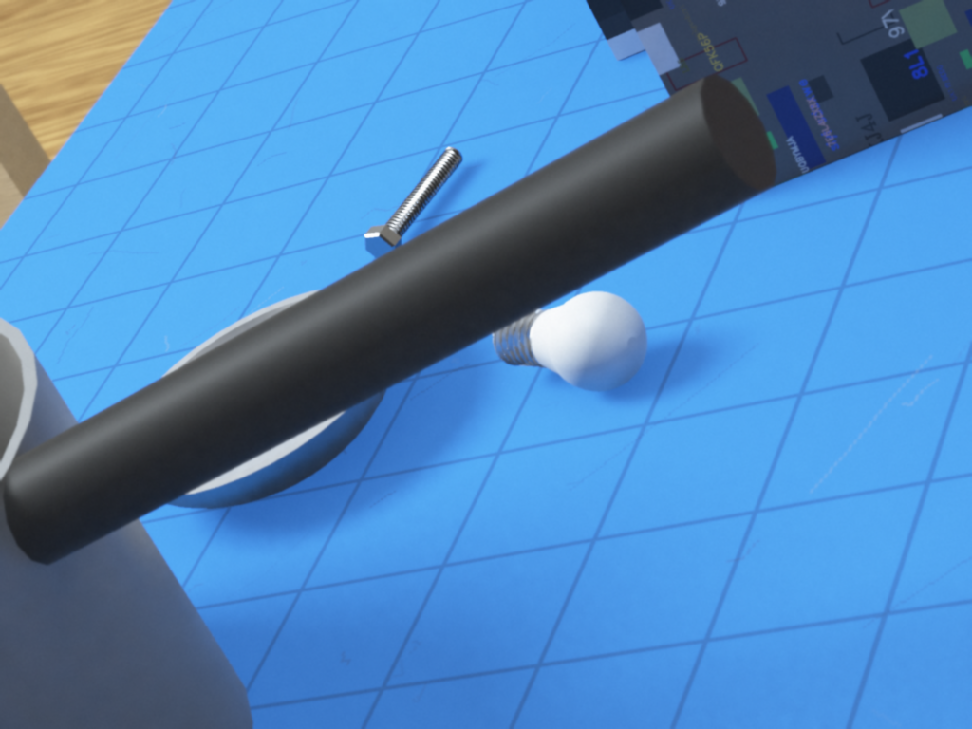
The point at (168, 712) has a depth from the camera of 0.598m.
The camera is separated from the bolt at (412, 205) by 0.798m.
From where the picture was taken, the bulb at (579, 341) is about 0.667m away.
